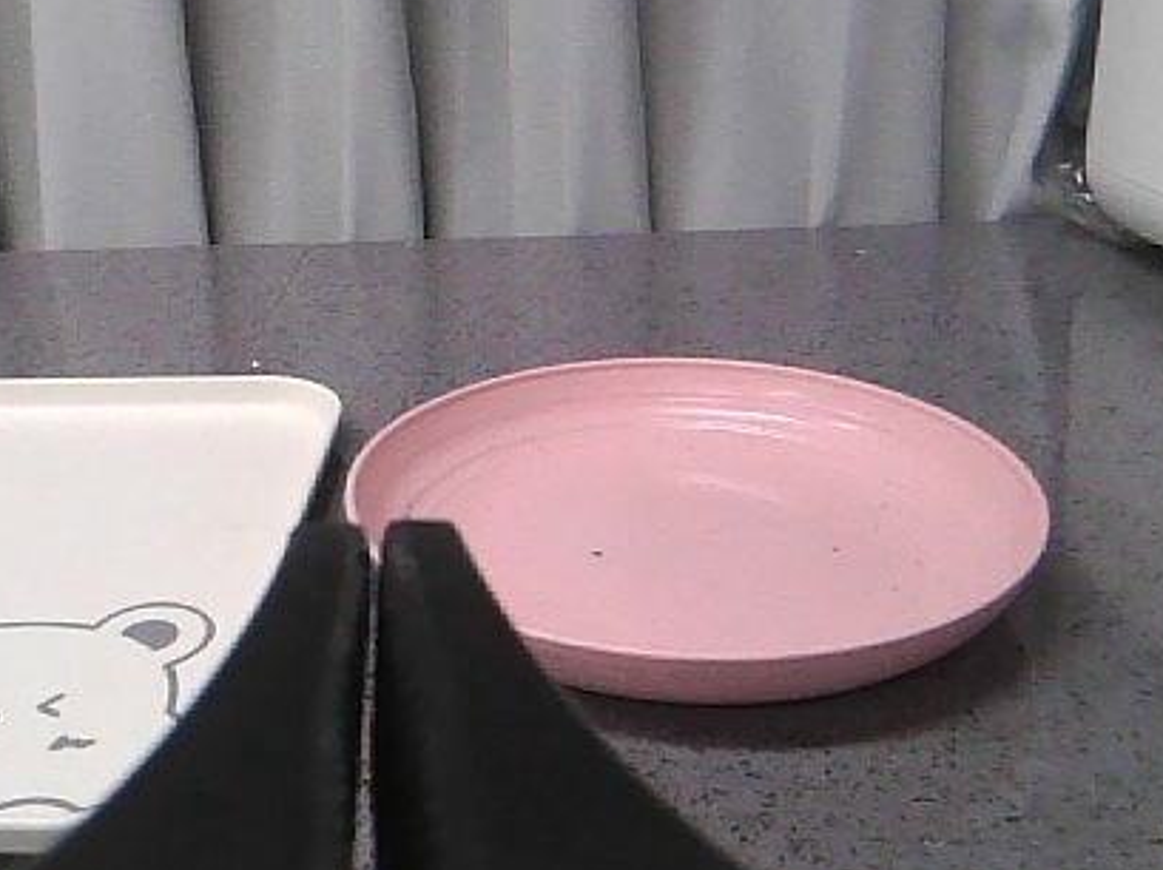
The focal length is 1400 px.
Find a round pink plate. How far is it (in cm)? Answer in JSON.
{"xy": [692, 530], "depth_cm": 43.4}
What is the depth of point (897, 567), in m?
0.403
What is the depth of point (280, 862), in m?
0.069
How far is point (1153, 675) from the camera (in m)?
0.360
